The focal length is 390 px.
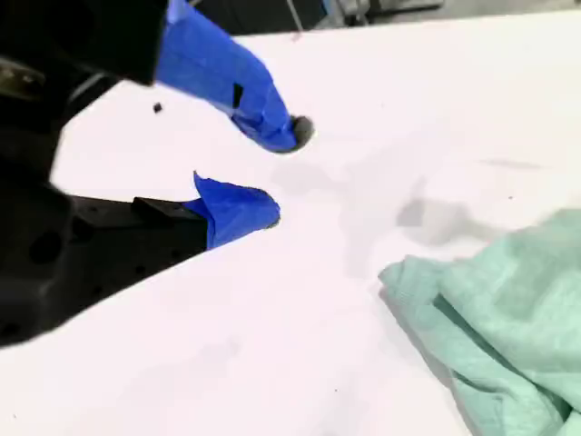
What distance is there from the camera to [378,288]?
0.25 m
